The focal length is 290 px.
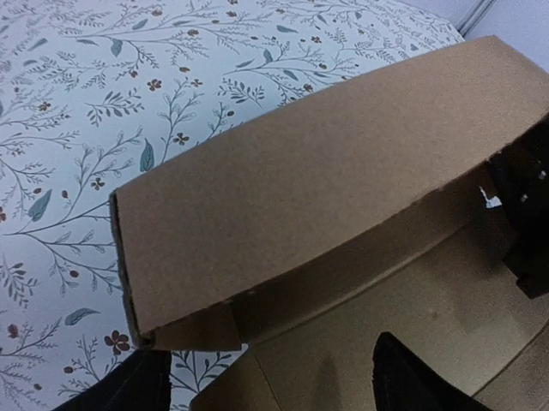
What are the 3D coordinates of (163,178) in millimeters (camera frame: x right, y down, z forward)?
(-32, -7, 83)

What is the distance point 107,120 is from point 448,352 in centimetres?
32.8

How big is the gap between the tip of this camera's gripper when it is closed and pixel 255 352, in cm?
6.3

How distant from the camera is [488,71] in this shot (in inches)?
3.26

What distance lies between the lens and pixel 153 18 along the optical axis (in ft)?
1.056

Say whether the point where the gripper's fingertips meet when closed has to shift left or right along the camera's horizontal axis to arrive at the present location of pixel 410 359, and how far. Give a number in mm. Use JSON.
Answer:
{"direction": "right", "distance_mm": 41}

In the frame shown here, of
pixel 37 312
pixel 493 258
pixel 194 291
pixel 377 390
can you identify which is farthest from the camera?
pixel 37 312

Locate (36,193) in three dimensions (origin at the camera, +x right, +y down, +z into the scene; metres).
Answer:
(-0.213, -0.007, 0.205)

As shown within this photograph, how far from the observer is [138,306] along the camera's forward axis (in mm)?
64

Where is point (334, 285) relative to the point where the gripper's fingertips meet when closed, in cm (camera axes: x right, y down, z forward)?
(3.3, -0.8, 5.6)

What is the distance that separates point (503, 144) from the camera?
67 mm

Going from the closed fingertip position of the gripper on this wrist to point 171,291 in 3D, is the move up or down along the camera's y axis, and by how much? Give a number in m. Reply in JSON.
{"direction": "up", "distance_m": 0.031}

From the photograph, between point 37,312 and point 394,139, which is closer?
point 394,139

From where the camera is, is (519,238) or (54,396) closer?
(519,238)

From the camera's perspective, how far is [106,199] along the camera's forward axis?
0.727 ft

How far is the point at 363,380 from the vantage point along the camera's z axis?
0.422ft

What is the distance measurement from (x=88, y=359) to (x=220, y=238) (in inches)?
7.69

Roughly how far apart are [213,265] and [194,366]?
0.169 meters

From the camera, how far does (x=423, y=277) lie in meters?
0.145

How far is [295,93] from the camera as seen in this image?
0.316 meters

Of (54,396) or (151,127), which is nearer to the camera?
(54,396)

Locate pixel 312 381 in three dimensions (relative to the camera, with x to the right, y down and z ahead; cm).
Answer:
(2.2, 9.6, 13.4)

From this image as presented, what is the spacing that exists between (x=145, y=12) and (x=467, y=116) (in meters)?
0.420

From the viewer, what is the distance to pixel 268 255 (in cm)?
6.6

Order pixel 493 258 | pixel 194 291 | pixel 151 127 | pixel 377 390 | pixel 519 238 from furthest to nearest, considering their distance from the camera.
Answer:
pixel 151 127, pixel 493 258, pixel 519 238, pixel 377 390, pixel 194 291

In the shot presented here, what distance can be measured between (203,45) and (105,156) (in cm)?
18.4

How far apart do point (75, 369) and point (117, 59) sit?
319 mm
